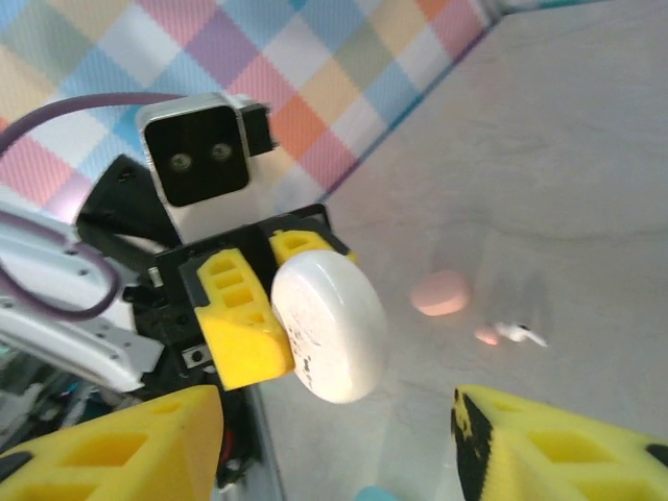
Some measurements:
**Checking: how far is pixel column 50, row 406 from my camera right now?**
About 115.3 cm.

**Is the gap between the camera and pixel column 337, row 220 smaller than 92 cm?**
Yes.

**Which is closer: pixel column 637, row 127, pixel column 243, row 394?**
Pixel column 637, row 127.

